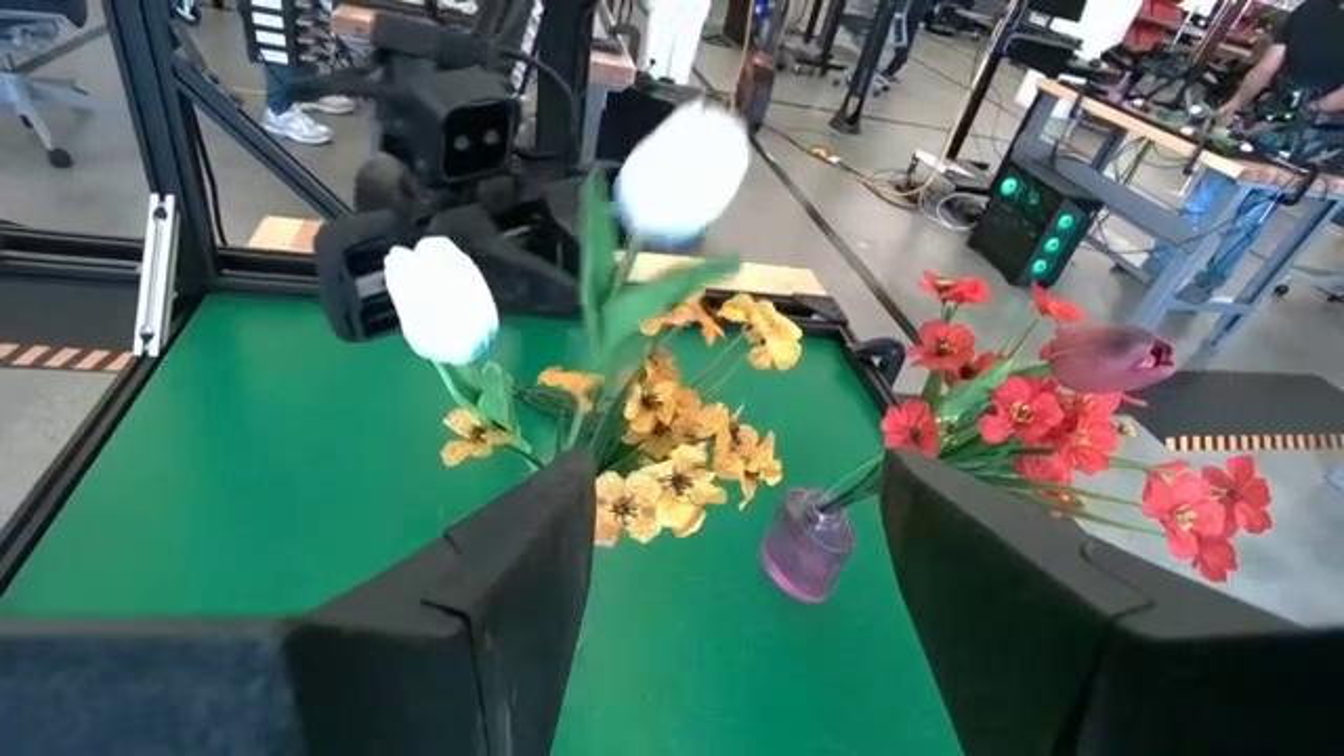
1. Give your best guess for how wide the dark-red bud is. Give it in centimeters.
3.1 centimeters
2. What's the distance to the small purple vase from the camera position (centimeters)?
52.8 centimeters
